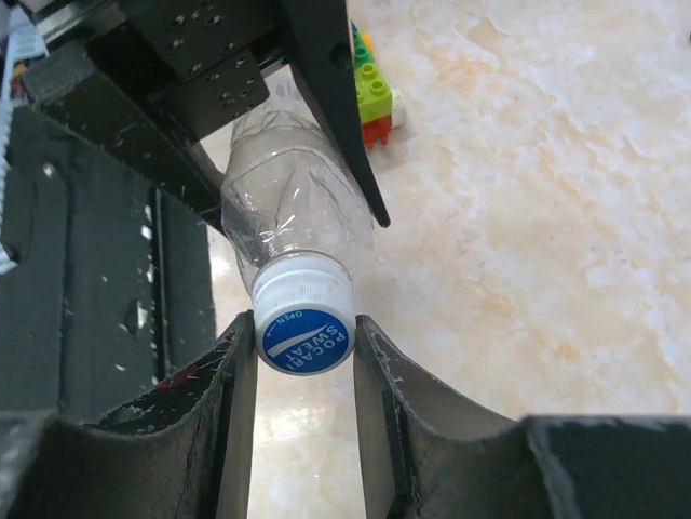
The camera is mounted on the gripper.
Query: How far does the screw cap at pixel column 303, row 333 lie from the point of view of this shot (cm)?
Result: approx. 12.9 centimetres
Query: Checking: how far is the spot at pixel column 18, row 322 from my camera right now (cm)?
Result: approx. 29.8 centimetres
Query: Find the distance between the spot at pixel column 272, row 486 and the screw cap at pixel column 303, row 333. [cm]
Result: approx. 17.1 centimetres
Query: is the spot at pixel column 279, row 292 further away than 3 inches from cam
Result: yes
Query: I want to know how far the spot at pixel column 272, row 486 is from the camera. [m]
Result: approx. 0.259 metres
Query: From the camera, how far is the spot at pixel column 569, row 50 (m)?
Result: approx. 0.376 metres
